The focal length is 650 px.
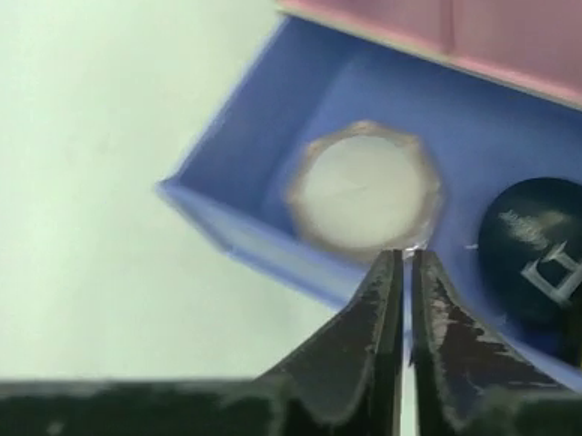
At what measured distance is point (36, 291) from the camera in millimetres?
430

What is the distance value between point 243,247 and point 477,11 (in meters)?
0.141

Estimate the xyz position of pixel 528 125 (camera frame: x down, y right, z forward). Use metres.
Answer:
(-0.045, 0.116, 0.301)

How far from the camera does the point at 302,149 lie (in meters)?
0.324

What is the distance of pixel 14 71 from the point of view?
0.505 metres

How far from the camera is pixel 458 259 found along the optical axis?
0.285m

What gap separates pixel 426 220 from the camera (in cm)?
27.4

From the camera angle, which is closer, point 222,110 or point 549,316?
point 549,316

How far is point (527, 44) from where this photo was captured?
20.9cm

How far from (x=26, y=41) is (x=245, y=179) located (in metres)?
0.298

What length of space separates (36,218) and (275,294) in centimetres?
16.8

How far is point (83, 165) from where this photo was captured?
0.459 meters

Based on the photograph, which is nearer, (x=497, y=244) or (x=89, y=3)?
(x=497, y=244)

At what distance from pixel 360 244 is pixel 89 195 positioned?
0.779 ft

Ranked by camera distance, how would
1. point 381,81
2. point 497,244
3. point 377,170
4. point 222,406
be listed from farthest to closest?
point 381,81 > point 377,170 > point 497,244 > point 222,406

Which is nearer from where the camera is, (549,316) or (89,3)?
(549,316)

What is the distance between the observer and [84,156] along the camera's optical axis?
1.514 ft

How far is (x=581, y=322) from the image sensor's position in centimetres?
22.5

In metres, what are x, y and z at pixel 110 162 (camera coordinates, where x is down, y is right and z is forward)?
(-0.037, -0.115, 0.455)

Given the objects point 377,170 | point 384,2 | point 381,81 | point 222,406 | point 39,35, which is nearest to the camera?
point 222,406

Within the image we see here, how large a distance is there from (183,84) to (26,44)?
0.432 feet

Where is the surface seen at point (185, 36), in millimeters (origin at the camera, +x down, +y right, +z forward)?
(-131, -74, 483)

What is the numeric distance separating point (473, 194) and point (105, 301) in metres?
0.235
